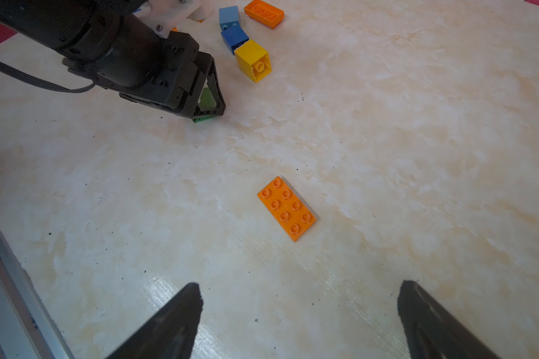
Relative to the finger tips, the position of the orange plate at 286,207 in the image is higher.
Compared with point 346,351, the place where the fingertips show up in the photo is higher.
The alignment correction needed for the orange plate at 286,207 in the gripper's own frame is 0.014 m to the left and 0.057 m down.
